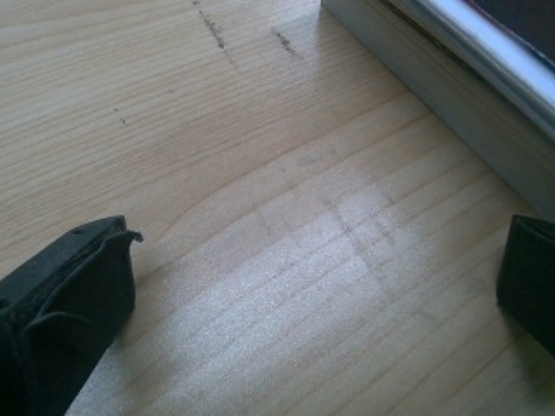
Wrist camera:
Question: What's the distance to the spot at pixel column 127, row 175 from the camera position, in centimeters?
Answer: ~11.2 cm.

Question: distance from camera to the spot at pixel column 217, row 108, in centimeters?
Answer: ~12.3 cm.

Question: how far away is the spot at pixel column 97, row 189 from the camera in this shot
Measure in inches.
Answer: ~4.3 in.

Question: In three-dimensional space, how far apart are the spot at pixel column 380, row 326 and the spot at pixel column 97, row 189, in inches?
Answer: ~3.4 in.

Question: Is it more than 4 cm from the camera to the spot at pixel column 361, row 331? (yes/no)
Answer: Yes.

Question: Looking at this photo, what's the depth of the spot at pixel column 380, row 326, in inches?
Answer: ~3.7 in.

